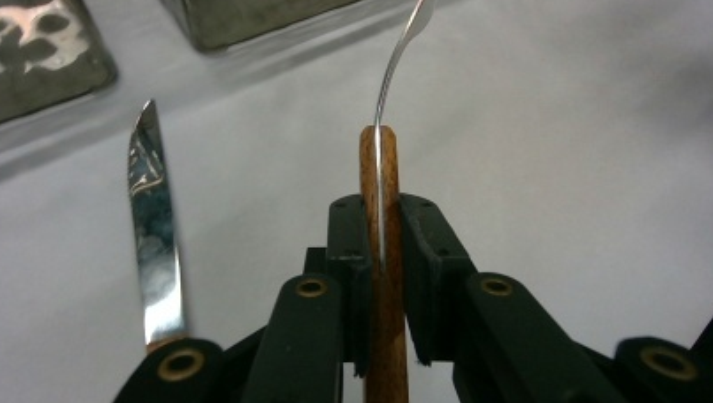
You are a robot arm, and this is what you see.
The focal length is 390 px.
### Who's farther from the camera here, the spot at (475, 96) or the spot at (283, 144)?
The spot at (475, 96), by depth.

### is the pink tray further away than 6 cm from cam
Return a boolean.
The camera can't see the pink tray from here.

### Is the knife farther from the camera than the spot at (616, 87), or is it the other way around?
the spot at (616, 87)

